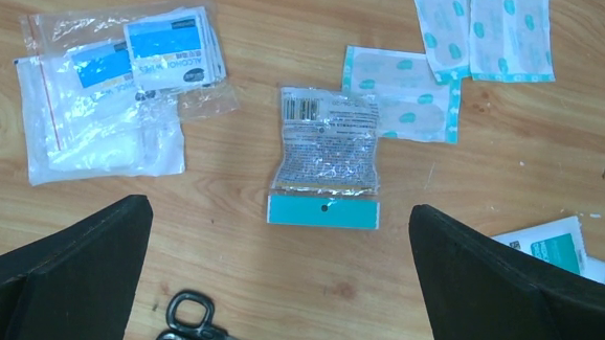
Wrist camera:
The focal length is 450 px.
Can you tell me the distance from the gripper's fingers to the teal strip @ (295, 209)?
[A] 17 centimetres
[B] 26 centimetres
[C] 8 centimetres
[D] 11 centimetres
-> A
Ignoring left-right and up-down, how far ahead of the fingers along the gripper's axis is the green label @ (554, 249)?
[A] 5 centimetres
[B] 8 centimetres
-> B
How far to the side of the end effector does the green label @ (554, 249) lie?
[A] 20 centimetres to the right
[B] 20 centimetres to the left
-> A
